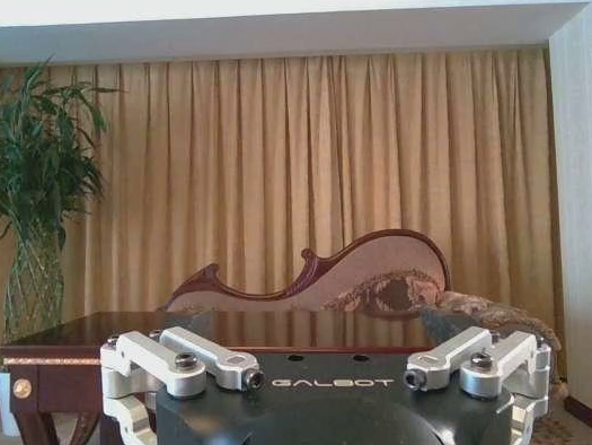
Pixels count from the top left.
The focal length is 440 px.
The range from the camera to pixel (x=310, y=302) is 2.486 m.
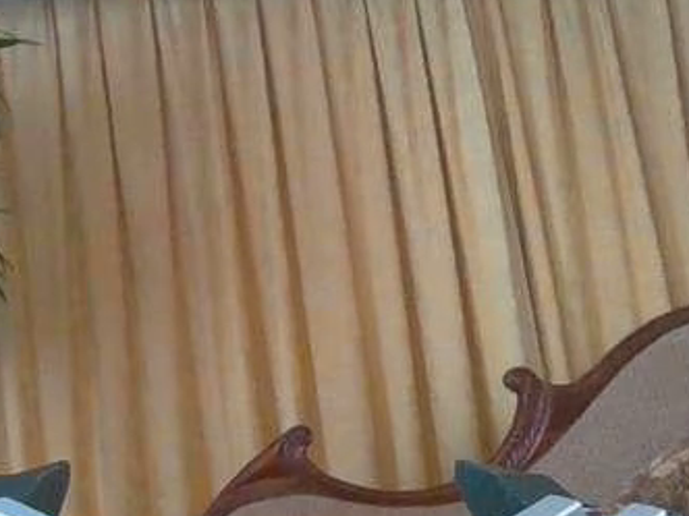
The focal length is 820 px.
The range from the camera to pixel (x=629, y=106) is 2.786 m.
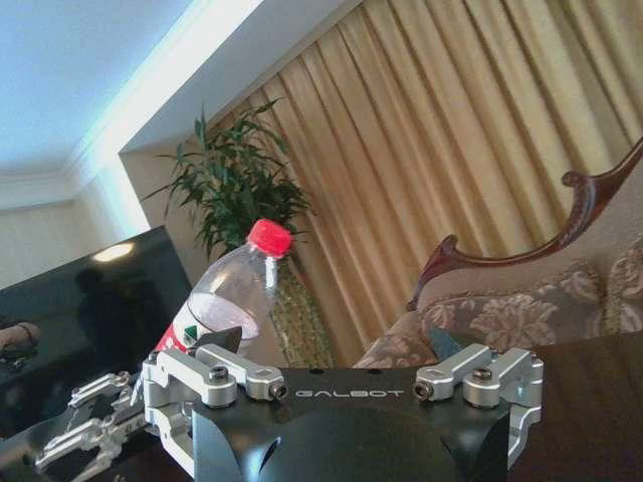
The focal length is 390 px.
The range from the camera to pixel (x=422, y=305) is 1.935 m.
